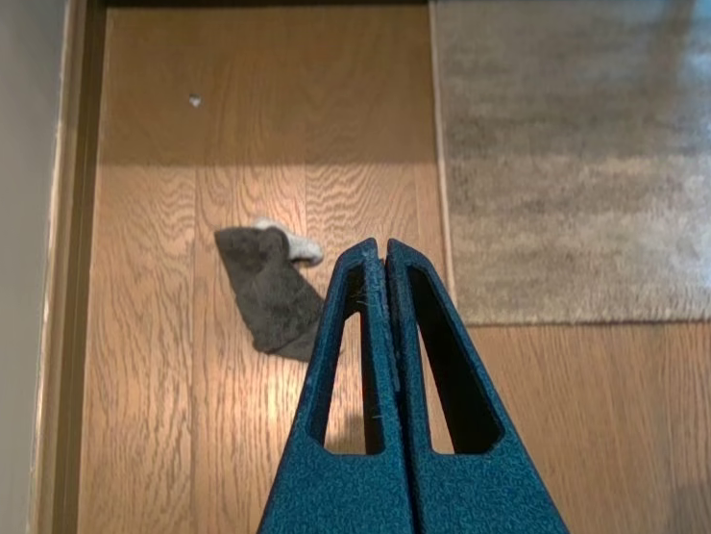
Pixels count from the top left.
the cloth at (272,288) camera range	0.642 m
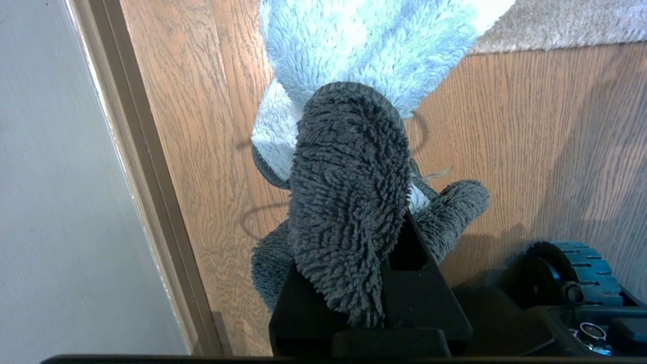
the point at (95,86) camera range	0.384 m
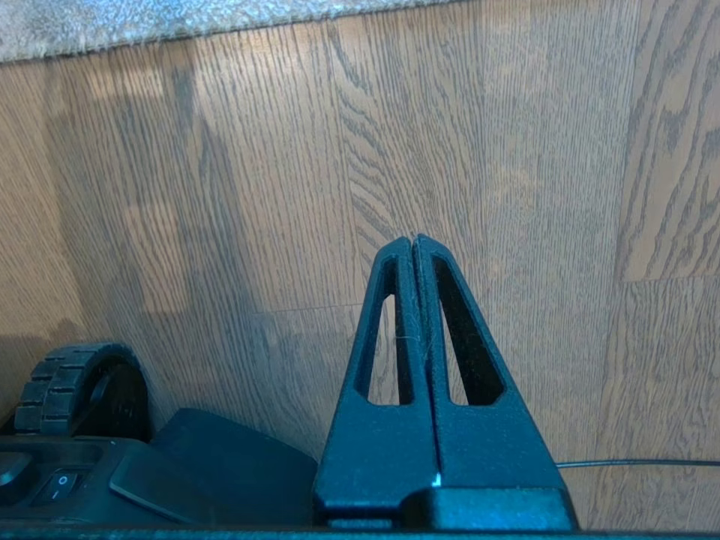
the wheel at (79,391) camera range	0.453 m
